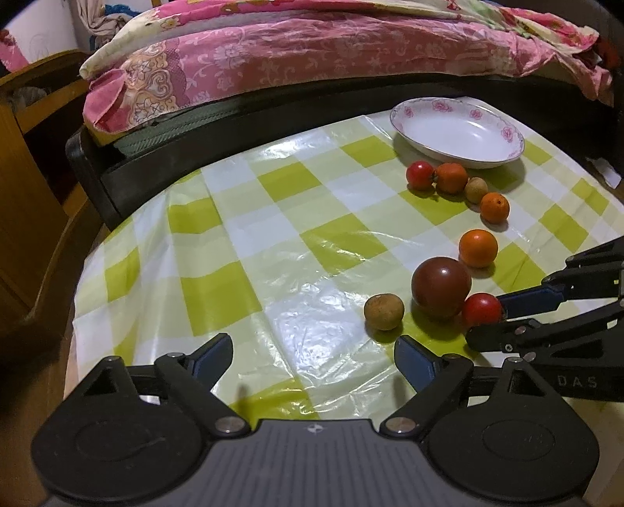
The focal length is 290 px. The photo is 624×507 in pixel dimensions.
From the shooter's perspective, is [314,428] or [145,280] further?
[145,280]

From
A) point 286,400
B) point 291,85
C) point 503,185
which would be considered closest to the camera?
point 286,400

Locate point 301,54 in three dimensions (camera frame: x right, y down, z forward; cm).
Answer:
(-1.7, -28.8, 31.0)

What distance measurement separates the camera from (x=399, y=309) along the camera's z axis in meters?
0.18

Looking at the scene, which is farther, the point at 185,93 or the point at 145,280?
the point at 185,93

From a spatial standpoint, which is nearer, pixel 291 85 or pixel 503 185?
pixel 503 185

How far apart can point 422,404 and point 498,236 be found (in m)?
0.23

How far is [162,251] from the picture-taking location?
9.58 inches

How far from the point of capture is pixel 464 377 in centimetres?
7.9

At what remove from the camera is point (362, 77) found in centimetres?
35.8

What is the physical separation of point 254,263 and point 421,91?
0.40 m

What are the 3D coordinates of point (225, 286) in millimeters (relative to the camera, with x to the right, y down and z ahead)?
(-72, 13, 227)

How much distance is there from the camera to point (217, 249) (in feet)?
0.84

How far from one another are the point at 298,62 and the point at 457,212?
0.28 metres

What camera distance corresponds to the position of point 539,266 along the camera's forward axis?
20.6 cm

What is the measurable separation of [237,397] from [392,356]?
0.10m

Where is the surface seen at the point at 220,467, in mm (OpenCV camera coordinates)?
(-18, 38, 44)

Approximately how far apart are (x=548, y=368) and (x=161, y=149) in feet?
1.42

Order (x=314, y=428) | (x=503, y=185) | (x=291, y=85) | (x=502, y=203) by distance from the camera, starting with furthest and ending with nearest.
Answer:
(x=291, y=85) > (x=503, y=185) > (x=502, y=203) > (x=314, y=428)

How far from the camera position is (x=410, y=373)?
12.0 centimetres

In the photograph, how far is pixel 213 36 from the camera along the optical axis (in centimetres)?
27.4

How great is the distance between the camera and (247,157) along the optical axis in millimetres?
350

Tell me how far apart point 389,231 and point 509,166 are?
0.22 meters
